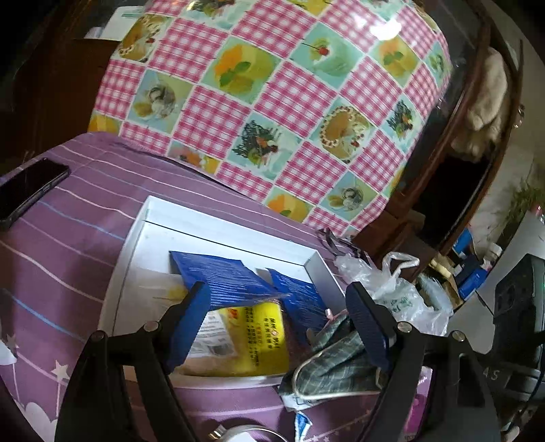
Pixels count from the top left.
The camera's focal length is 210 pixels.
Of the point at column 291, row 175 and the point at column 193, row 216, the one in front from the camera's view is the point at column 193, row 216.
The direct distance between the point at column 407, row 153 and the point at column 193, row 216 works out to 0.516 meters.
Between the point at column 122, row 307 and the point at column 335, row 116, the greater distance from the camera belongs to the point at column 335, row 116.
Along the camera's viewing axis, the point at column 422, row 175 is 0.513 meters out.
From the viewpoint of this photo, the point at column 417, row 80 is 0.320 meters away.
From where the picture was taken, the point at column 407, row 153 is about 0.442 meters away.
